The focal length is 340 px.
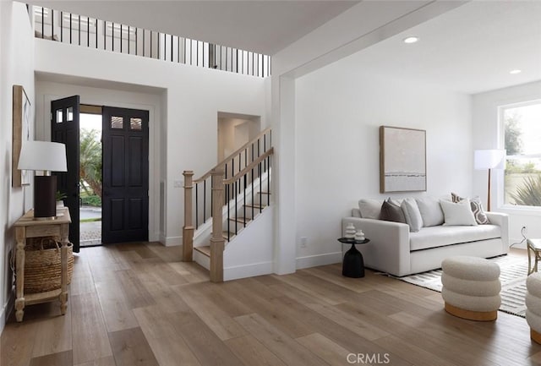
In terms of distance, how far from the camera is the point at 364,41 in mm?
2982

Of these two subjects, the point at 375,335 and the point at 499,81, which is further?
the point at 499,81

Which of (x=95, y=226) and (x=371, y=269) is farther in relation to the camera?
(x=95, y=226)

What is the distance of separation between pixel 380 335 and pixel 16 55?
12.9 ft

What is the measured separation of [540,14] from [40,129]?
6.49 metres

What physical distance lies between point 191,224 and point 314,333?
2803 mm

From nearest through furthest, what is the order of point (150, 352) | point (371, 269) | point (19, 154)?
point (150, 352) → point (19, 154) → point (371, 269)

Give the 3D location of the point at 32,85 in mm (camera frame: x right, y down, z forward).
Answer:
(-3216, -1314, 4531)

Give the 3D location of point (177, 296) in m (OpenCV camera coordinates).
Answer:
(-0.90, 1.10, 3.26)

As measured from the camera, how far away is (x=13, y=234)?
2.96 metres

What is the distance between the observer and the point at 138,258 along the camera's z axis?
4758mm

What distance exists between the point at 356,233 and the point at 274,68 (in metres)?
2.26

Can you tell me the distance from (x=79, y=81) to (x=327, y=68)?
12.4 ft

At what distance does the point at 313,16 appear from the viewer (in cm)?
312

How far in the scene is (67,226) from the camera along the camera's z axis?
9.28 feet

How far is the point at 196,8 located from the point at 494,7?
271cm

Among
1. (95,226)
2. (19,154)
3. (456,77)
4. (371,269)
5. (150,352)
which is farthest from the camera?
(95,226)

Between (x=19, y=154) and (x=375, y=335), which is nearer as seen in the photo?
(x=375, y=335)

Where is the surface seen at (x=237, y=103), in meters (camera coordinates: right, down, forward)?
(-0.61, -1.46, 6.15)

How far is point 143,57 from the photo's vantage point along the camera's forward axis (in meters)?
5.37

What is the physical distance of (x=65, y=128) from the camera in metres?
5.03

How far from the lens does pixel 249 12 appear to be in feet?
9.83

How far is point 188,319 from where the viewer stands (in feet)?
8.87
